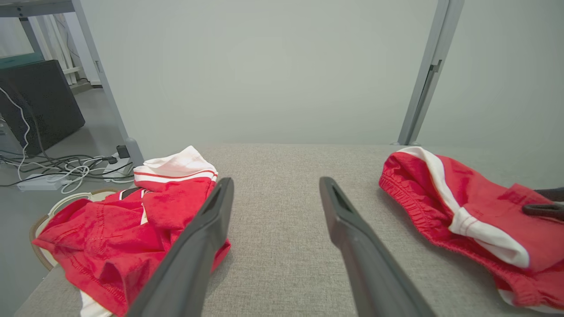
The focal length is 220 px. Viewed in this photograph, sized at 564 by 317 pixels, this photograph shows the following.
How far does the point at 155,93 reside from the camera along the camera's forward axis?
68.6 cm

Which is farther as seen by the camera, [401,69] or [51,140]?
[51,140]

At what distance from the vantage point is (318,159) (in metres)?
0.389

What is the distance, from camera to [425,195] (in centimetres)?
25.7

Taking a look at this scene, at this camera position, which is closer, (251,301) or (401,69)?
(251,301)

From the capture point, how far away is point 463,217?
0.194m

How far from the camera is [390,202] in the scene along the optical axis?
0.281 metres

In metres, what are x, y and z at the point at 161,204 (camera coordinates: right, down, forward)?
(-0.110, 0.033, 0.195)

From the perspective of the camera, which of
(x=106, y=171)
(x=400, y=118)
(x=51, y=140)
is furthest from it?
(x=51, y=140)

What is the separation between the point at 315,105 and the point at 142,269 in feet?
2.061

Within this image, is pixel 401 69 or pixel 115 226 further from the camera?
pixel 401 69

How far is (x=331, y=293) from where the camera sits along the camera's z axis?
0.189 meters

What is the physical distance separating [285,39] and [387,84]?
32.7cm

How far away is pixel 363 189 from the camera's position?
0.307 metres

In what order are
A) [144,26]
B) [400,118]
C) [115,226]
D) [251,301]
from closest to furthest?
[251,301] < [115,226] < [144,26] < [400,118]

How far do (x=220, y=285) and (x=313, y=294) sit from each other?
0.085m

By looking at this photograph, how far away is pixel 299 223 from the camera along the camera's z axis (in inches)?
10.08

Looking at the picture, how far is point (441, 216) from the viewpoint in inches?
9.02

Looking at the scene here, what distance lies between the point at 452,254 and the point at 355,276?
0.722 ft

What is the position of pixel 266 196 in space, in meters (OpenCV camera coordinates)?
(-0.022, 0.038, 0.300)

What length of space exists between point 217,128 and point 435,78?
0.698 m

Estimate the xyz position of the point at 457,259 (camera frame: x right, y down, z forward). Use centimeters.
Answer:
(17.7, 9.1, 21.1)

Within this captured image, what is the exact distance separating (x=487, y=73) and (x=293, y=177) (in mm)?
711
